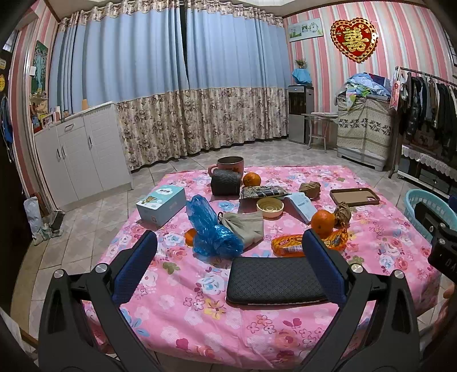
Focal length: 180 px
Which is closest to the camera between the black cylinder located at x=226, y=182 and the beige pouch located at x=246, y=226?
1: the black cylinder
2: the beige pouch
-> 2
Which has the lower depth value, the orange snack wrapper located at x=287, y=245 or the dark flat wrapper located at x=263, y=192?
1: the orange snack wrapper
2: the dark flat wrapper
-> 1
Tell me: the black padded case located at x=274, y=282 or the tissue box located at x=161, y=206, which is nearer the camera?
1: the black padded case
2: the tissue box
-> 1
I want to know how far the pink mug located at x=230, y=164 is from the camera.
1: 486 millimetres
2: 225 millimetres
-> 1
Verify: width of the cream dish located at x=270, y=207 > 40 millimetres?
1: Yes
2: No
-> 1
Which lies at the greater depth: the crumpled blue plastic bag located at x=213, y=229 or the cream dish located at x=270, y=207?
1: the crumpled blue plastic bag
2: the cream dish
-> 2
